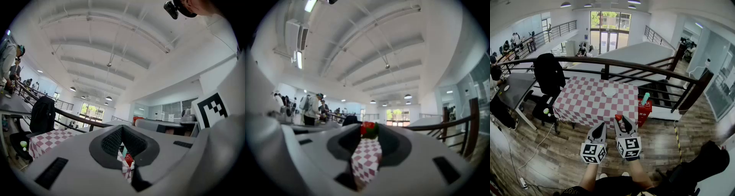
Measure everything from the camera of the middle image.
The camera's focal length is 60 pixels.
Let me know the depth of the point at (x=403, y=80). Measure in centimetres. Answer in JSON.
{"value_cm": 407.9}
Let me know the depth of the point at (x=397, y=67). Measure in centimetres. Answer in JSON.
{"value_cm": 306.4}
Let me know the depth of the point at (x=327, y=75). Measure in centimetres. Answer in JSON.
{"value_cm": 386.0}
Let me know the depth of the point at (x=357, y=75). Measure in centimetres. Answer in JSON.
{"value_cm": 418.9}
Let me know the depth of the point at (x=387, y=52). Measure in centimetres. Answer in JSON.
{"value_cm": 198.5}
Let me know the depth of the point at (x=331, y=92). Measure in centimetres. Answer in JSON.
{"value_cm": 430.4}
